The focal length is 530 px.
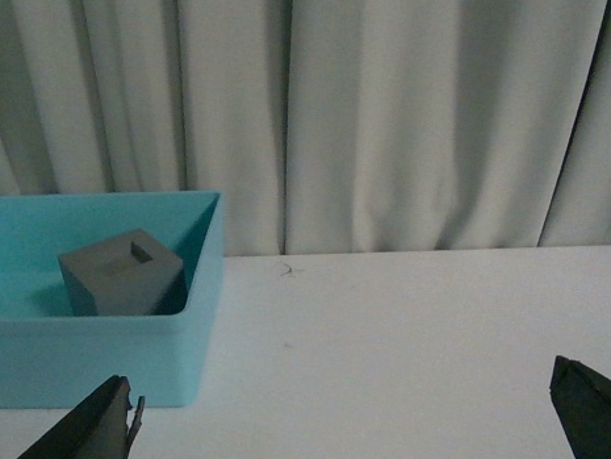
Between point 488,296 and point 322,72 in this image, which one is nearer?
point 322,72

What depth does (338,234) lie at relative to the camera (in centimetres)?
65.9

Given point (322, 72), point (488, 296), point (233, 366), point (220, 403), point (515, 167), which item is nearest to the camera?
point (220, 403)

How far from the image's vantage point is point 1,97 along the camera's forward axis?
56.9cm

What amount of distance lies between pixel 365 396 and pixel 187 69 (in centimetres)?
36.6

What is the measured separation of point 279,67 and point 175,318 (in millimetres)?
304

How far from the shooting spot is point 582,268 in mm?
642

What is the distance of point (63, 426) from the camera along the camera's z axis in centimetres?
7.9

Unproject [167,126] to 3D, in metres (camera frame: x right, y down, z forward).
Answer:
(-0.152, -0.112, 0.576)

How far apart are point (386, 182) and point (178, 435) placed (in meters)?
0.378

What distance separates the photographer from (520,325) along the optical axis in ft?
1.800

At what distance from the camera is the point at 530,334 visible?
53.6cm

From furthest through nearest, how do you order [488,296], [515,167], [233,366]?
[515,167], [488,296], [233,366]

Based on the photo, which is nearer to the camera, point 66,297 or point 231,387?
point 231,387

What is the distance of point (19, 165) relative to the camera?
23.79 inches

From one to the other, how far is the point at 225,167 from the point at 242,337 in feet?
0.653

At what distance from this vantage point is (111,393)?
8.8 centimetres

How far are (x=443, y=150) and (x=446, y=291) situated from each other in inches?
6.50

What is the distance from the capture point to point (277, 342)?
0.521 metres

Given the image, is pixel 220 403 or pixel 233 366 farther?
pixel 233 366

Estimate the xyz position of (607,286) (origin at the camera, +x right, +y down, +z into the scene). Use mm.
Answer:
(346, 66, 612)

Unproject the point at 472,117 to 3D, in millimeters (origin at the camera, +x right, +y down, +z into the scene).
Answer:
(189, -126, 613)

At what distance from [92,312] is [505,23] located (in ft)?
1.639
